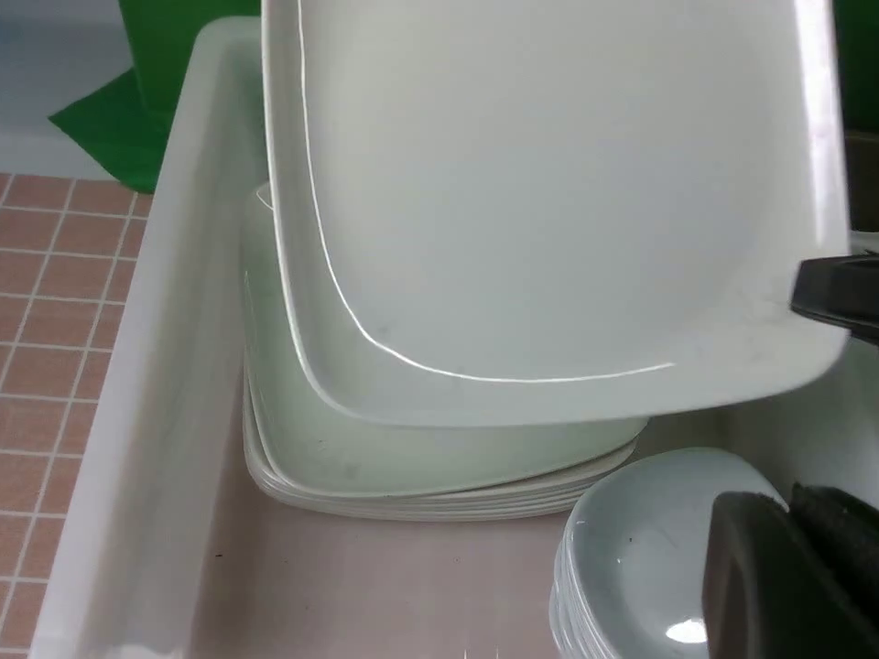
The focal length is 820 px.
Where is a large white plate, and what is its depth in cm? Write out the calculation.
Pixel: (556, 163)
Edge pixels: (276, 213), (845, 213)
Apparent size = 845 - 276 = 569 px
Real size ~ 24.6 cm
Depth = focal length * real size / apparent size = 820 * 24.6 / 569 = 35.5 cm
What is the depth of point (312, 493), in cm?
45.6
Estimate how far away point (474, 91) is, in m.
0.355
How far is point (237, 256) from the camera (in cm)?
54.4
